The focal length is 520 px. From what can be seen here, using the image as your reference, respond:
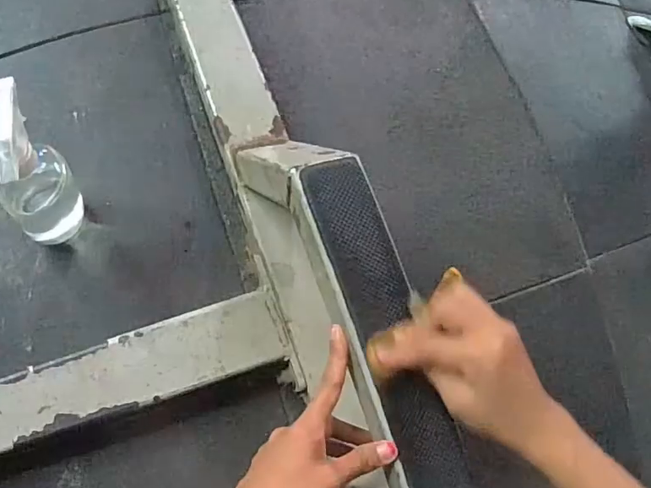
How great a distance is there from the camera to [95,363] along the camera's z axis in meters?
0.460

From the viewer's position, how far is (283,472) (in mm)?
318

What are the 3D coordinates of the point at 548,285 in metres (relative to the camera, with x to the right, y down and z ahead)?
(0.314, 0.050, 0.684)

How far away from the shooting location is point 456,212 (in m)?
0.663

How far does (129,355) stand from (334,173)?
262 millimetres

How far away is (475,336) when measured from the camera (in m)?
0.323

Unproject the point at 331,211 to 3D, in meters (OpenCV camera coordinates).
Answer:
(0.005, -0.025, 0.394)

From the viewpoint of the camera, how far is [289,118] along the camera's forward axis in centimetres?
62.9

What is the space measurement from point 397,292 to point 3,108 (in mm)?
344

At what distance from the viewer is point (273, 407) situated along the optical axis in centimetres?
52.6

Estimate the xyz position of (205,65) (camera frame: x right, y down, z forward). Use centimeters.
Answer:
(-13.5, -21.3, 57.5)

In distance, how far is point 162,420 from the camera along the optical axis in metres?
0.481

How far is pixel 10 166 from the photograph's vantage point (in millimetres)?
349

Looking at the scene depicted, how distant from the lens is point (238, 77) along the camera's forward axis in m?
0.578
